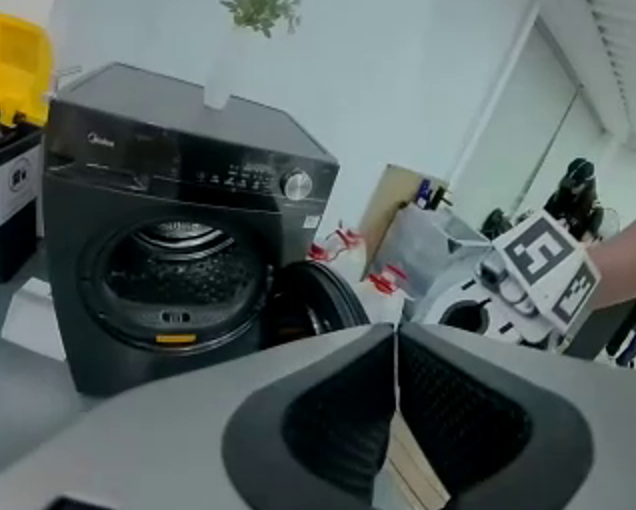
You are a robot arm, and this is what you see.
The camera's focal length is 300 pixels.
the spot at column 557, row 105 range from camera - 2.189 meters.
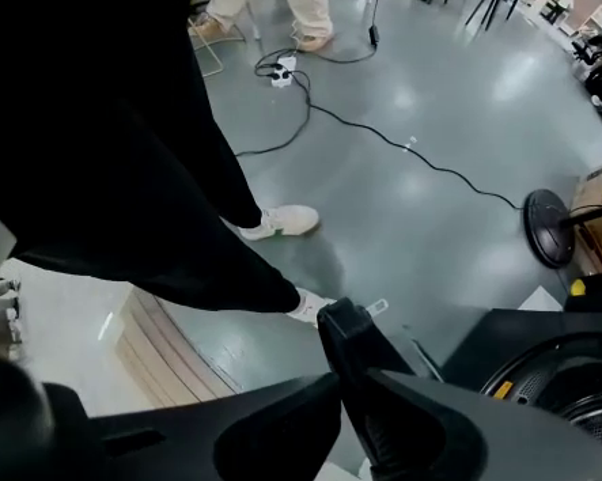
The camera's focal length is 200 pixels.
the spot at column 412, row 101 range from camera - 0.830 meters.
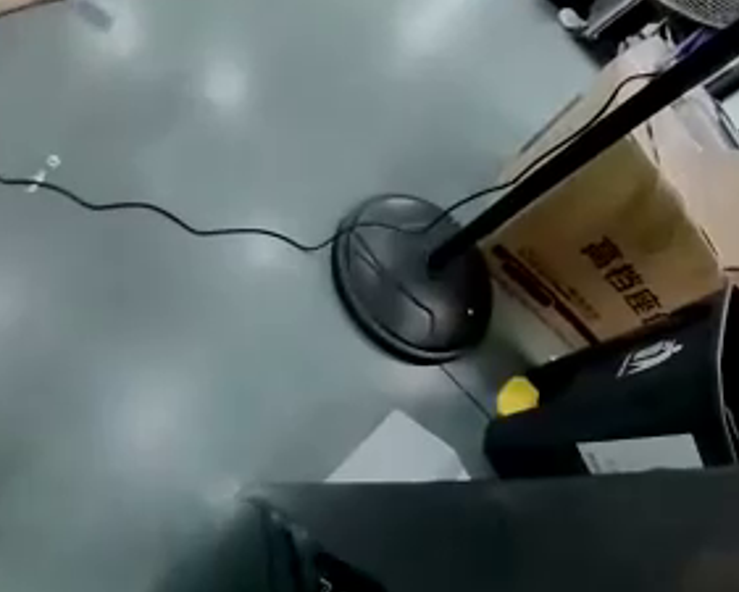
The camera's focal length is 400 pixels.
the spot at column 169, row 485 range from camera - 0.560 meters.
